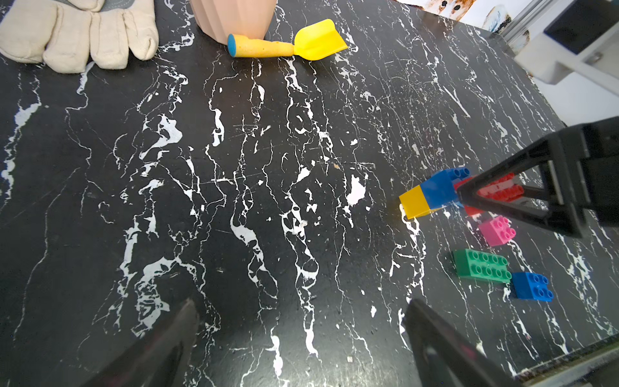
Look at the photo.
Q1. Would the gripper have to move left or right to meet the long green brick at (482, 264)?
A: right B: left
A1. A

Q2. Find the depth of the long green brick at (482, 264).
A: 276 mm B: 576 mm C: 132 mm
A2. A

